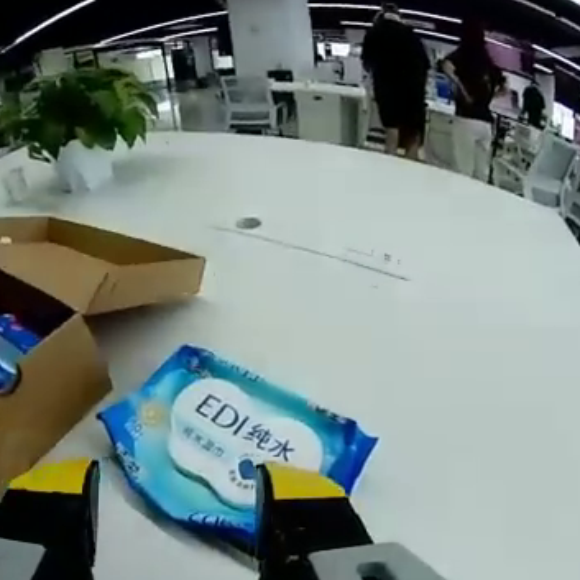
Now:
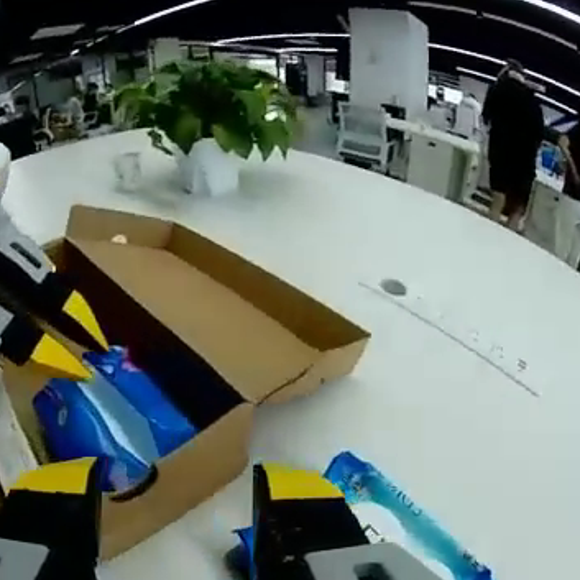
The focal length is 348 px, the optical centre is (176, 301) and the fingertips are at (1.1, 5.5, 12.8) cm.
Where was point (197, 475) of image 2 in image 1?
[59, 375]
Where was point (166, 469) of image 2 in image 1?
[26, 367]
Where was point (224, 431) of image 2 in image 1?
[64, 334]
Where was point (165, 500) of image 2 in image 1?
[40, 396]
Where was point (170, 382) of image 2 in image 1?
[42, 326]
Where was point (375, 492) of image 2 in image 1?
[214, 370]
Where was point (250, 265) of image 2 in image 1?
[101, 231]
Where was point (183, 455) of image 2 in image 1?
[35, 355]
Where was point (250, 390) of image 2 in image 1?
[79, 304]
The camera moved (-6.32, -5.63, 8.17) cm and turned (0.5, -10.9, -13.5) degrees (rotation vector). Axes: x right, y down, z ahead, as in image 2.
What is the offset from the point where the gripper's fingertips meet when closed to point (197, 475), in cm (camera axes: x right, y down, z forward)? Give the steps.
Same point in image 1: (59, 375)
Lens distortion: too large to triangulate
Estimated depth: about 18.1 cm
Right of the camera: about 1.2 cm
Down from the camera: about 9.9 cm
Offset = (right, down, depth) - fingertips = (1.2, 9.9, 18.1) - (1.1, 5.5, 12.8) = (0.1, 4.4, 5.3) cm
Would the fingertips close on that exact spot? no
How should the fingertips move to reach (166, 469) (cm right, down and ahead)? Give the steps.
Same point in image 1: (26, 367)
Lens distortion: too large to triangulate
Estimated depth: about 15.6 cm
Right of the camera: about -0.5 cm
Down from the camera: about 8.2 cm
Offset = (right, down, depth) - fingertips = (-0.5, 8.2, 15.6) - (1.1, 5.5, 12.8) = (-1.6, 2.7, 2.8) cm
Would the fingertips close on that exact spot? no
